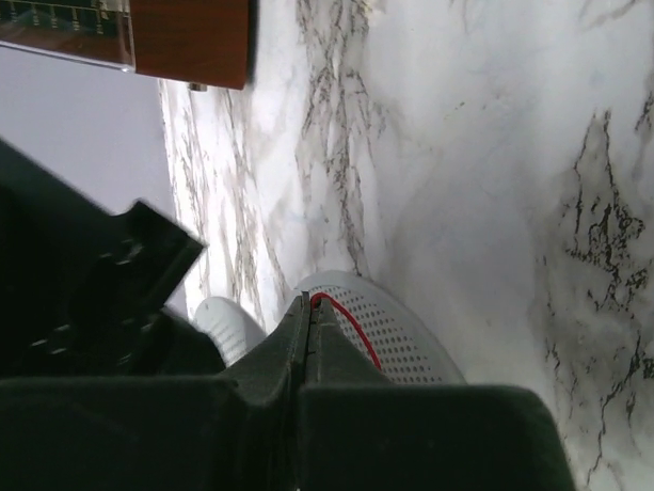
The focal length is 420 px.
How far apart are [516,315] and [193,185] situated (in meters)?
0.37

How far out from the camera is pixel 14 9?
22.3 centimetres

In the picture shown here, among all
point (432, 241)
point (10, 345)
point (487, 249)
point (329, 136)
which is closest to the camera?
point (10, 345)

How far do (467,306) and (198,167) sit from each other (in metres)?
0.33

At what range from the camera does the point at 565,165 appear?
0.12 meters

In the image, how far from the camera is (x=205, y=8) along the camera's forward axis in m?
0.24

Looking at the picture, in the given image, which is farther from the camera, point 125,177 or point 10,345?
point 125,177

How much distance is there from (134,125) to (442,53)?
45.3cm

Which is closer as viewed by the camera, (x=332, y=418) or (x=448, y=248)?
(x=332, y=418)

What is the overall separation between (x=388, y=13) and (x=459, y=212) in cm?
8.4

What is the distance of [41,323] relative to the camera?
0.08 meters

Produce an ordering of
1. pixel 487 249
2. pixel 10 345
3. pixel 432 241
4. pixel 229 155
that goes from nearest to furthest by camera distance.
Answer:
pixel 10 345, pixel 487 249, pixel 432 241, pixel 229 155

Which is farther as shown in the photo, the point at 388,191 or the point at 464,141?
the point at 388,191

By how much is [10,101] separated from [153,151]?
0.14 m

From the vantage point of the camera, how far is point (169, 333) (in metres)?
0.09

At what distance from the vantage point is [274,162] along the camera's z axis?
0.27 meters

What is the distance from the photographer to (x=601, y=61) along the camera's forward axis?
0.10 m

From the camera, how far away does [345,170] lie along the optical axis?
8.09 inches

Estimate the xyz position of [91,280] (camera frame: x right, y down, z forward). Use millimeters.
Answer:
(-48, 7, 85)

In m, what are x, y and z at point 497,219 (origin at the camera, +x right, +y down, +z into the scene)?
(0.057, -0.009, 0.138)

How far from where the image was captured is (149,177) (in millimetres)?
521

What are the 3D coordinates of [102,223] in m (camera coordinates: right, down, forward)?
(-0.047, -0.005, 0.087)

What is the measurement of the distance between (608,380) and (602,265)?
0.03 meters
